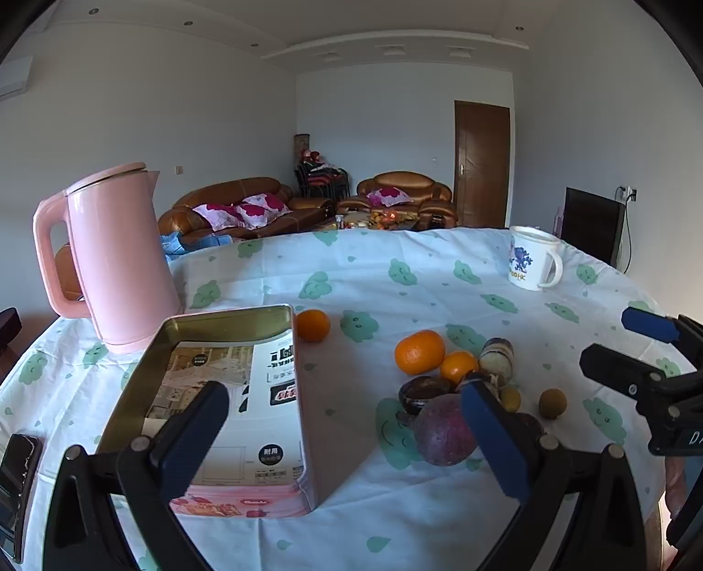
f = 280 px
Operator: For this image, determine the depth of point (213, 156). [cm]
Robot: ~273.9 centimetres
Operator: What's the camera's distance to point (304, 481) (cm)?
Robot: ~11.8 centimetres
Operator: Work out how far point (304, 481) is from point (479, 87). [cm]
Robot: ~487.1 centimetres
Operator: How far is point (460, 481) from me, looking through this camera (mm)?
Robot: ~147 millimetres
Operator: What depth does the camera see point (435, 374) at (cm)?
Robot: ~24.2 centimetres
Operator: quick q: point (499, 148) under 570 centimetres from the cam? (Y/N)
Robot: Y
